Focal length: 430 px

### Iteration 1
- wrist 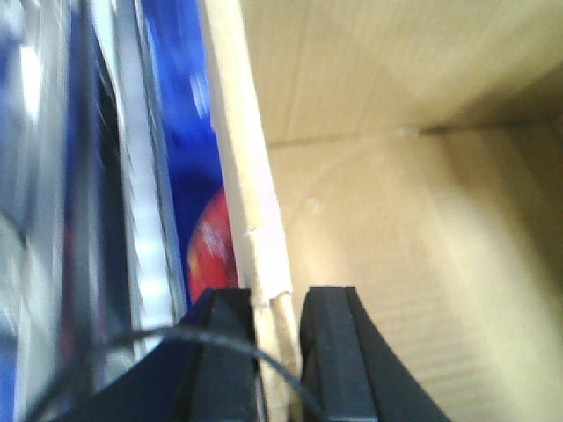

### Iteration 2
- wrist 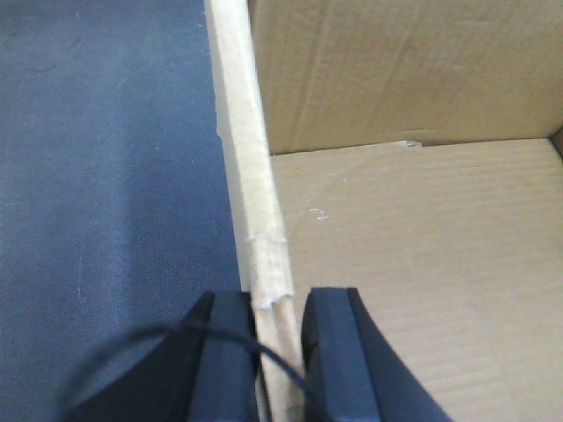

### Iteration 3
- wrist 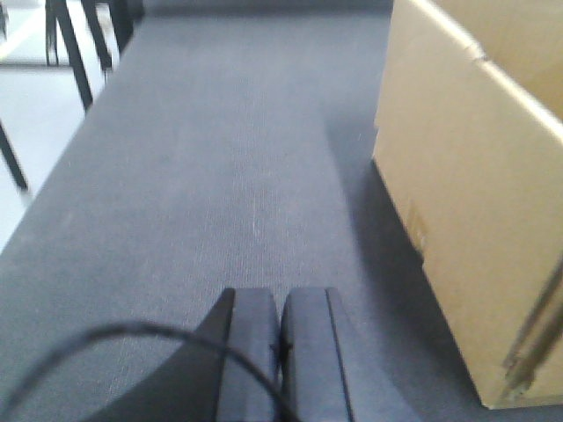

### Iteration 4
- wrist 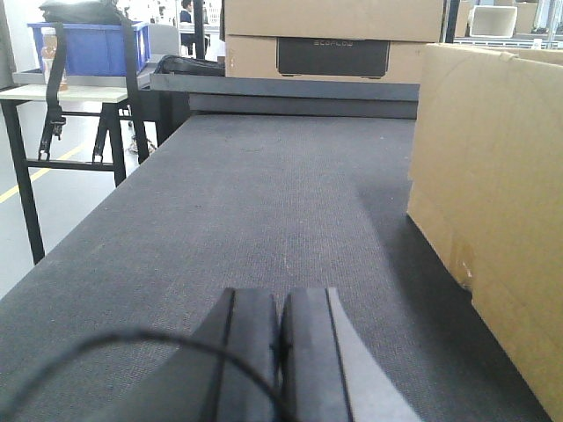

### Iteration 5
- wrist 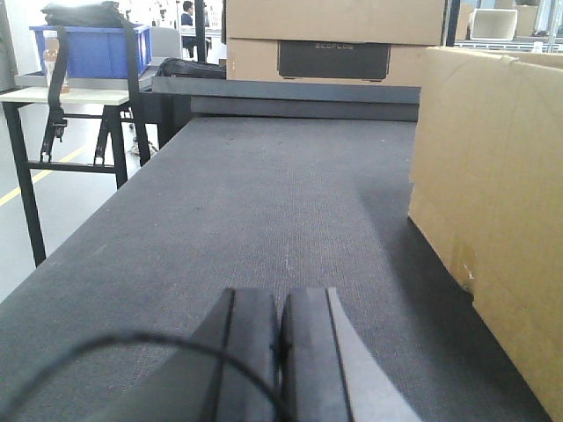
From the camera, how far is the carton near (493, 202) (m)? approx. 0.319 m
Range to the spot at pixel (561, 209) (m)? approx. 0.242 m
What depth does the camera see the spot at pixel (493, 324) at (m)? approx. 0.328 m
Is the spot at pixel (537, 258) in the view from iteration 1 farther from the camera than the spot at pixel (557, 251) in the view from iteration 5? yes
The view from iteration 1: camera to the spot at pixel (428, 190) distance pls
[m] approx. 0.340 m
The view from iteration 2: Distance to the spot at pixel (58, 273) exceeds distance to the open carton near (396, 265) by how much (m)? approx. 0.145 m
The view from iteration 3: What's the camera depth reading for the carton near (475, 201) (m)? approx. 0.291 m
